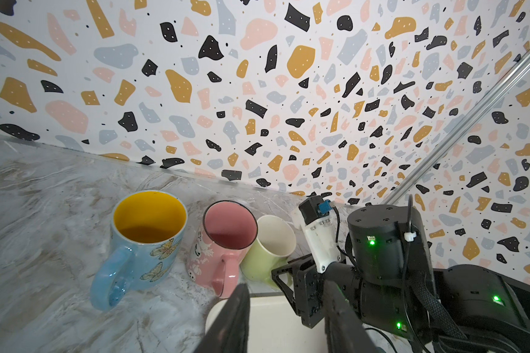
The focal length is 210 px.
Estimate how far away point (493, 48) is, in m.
0.568
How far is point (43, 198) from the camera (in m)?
0.328
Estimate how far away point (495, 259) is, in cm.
61.0
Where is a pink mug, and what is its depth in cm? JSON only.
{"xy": [227, 233], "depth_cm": 37.4}
